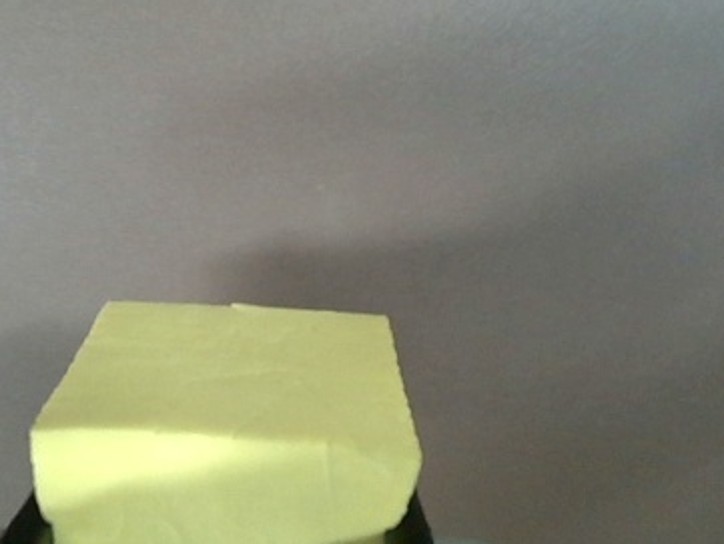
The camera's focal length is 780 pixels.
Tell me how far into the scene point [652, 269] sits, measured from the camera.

27.8cm.

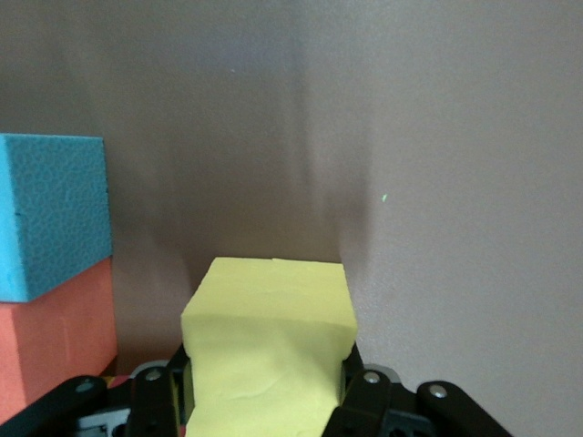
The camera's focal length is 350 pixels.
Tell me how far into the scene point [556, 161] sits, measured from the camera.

16.5cm.

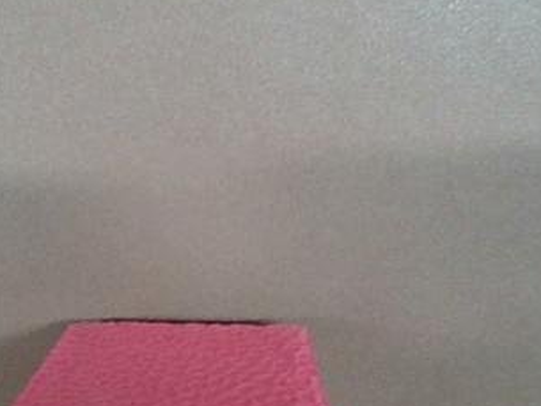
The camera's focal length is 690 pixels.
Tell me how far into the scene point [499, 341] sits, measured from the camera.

19.2cm.

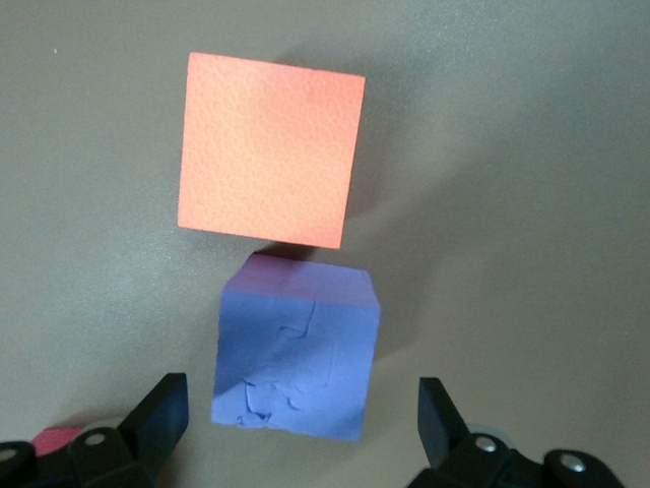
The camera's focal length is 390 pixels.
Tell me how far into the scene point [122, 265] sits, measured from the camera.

21.0cm.

